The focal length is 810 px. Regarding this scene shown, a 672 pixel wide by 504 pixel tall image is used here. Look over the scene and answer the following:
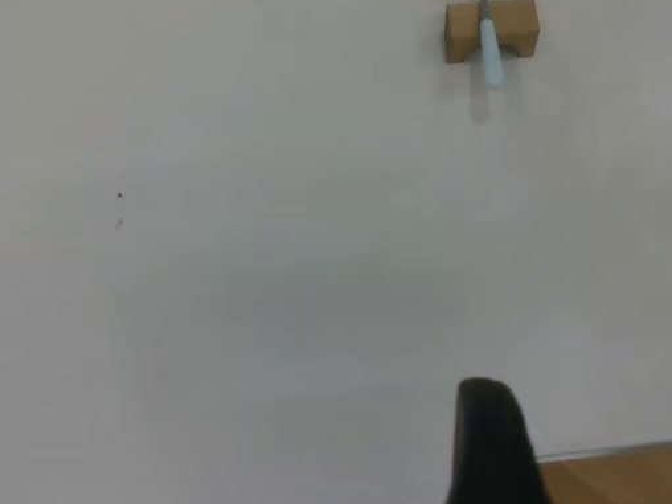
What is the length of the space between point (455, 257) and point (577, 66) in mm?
171

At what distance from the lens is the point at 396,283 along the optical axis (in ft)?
1.667

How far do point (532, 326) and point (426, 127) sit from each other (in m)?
0.157

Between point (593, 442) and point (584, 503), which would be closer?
point (593, 442)

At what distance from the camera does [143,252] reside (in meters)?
0.532

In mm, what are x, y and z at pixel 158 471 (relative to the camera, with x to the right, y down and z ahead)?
(-102, 127, 470)

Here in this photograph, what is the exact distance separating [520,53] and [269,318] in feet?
0.848

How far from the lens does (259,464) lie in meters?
0.467

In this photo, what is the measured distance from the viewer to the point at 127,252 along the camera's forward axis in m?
0.533

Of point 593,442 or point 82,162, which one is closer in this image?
point 593,442

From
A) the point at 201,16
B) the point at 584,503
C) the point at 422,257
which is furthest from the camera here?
the point at 584,503

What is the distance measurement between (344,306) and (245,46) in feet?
0.723

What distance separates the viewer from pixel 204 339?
50.3cm

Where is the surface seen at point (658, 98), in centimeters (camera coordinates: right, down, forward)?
(21.8, -10.4, 55.1)

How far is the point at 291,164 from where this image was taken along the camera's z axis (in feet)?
1.813

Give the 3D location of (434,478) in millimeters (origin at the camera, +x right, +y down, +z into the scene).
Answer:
(55, 127, 455)

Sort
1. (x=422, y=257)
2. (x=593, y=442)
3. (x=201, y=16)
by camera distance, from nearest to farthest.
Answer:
(x=593, y=442), (x=422, y=257), (x=201, y=16)

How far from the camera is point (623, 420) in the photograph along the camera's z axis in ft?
1.511

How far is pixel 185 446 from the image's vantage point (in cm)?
47.5

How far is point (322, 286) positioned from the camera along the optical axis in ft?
1.679

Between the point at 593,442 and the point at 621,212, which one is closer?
the point at 593,442

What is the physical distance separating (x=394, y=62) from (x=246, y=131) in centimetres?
11.8
